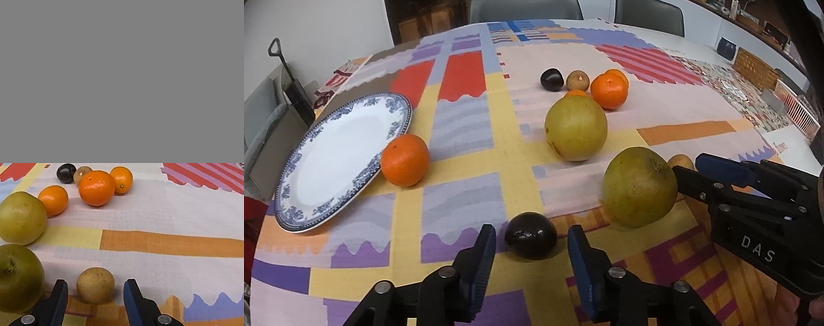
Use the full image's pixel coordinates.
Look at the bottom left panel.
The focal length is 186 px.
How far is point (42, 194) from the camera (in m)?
0.18
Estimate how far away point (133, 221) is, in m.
0.19
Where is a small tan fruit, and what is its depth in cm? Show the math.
Position in the image: (95, 284)
Endpoints: (76, 286), (115, 286)
Apparent span = 115 - 76 = 39 px
Real span ≈ 2.7 cm
Distance from the camera = focal length * real span / apparent span = 186 * 2.7 / 39 = 12.9 cm
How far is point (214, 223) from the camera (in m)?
0.18
